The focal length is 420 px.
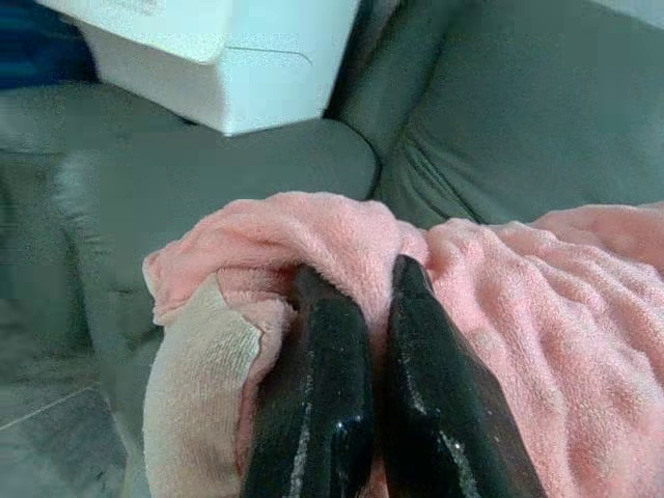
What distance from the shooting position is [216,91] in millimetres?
653

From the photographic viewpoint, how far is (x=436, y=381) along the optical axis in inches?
2.42

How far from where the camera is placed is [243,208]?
114 millimetres

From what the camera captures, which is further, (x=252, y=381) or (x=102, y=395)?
(x=102, y=395)

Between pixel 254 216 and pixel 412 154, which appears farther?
pixel 412 154

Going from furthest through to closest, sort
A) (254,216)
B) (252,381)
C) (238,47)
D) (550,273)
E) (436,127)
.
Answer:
(436,127)
(238,47)
(550,273)
(254,216)
(252,381)

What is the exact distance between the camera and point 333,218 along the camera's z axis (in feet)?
0.32

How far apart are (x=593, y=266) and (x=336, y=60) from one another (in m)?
0.86

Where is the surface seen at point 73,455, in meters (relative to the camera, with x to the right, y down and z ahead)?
(-0.515, 0.407, 0.821)

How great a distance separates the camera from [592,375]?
0.307 ft

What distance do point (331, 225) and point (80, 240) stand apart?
53.7 cm

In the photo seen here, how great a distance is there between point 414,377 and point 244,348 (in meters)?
0.03

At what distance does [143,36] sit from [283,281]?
0.66 metres

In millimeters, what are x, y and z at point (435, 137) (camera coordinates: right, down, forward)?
(194, -218, 835)

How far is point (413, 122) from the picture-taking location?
2.902ft

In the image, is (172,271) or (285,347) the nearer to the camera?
(285,347)

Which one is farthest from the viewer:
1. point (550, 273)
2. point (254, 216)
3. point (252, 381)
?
point (550, 273)

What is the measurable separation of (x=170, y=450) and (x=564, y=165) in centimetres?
80.1

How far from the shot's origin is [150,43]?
0.60 metres

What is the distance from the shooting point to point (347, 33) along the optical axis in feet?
2.86

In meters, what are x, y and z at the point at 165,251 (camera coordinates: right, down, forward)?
(-0.055, 0.001, 0.136)

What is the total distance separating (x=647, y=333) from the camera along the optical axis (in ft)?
0.35

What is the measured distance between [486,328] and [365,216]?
0.129ft
